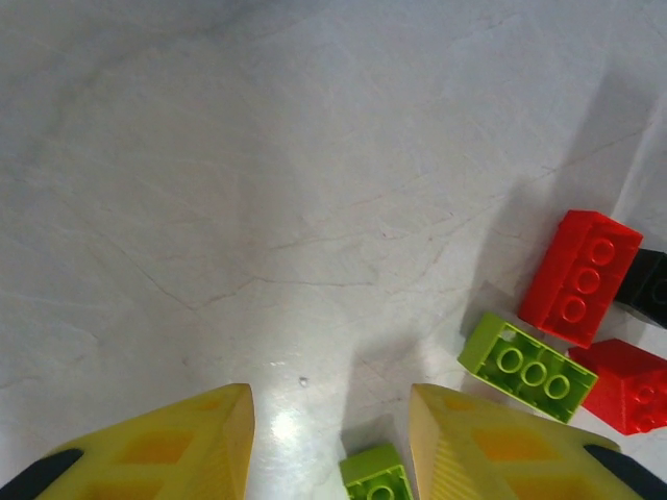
In this gripper-camera shot, is the red lego at (591, 252) positioned within 20 cm of the fingertips, measured point to point? Format: JSON Answer: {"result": true}
Moving the green lego at (501, 354) toward the red lego at (591, 252): up or down, as seen in the picture? Format: JSON Answer: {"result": "up"}
How should the gripper move sideways to get away from the green lego at (501, 354): to the left or to the right? Format: JSON Answer: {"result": "left"}
